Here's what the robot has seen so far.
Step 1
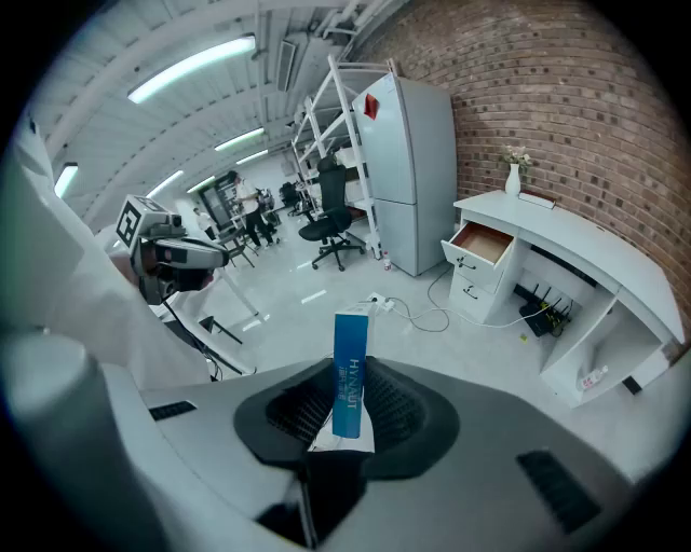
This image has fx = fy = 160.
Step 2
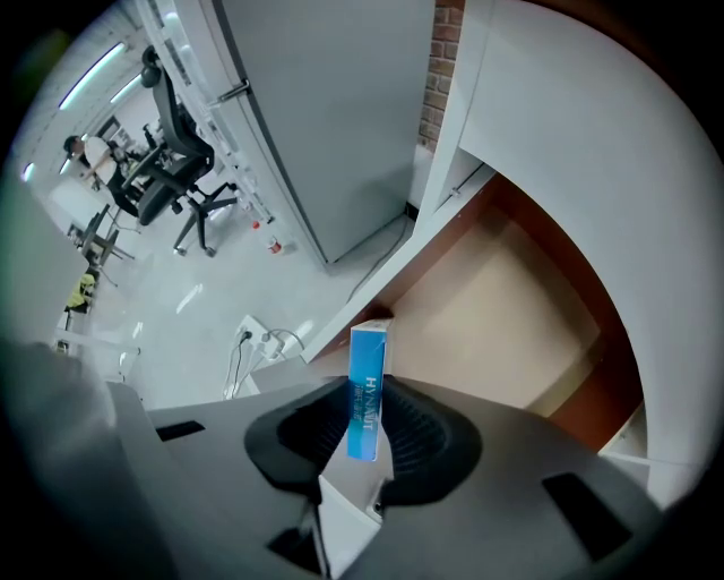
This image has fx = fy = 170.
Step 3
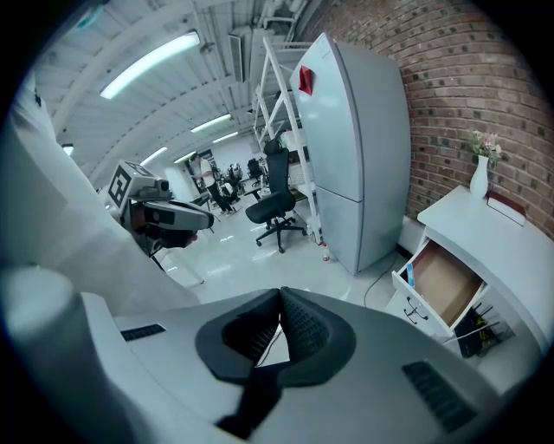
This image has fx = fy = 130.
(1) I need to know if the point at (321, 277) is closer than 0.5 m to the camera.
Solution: no
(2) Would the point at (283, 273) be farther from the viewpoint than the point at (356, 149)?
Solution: yes
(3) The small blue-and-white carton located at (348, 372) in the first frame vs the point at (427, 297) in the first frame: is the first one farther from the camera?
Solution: no
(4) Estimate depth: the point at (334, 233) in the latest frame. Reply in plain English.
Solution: 1.15 m or so.
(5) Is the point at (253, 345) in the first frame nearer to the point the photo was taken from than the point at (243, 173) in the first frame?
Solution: yes
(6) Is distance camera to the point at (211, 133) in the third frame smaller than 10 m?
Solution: yes
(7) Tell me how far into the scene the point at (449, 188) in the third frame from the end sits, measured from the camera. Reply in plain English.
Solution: Roughly 1.19 m.
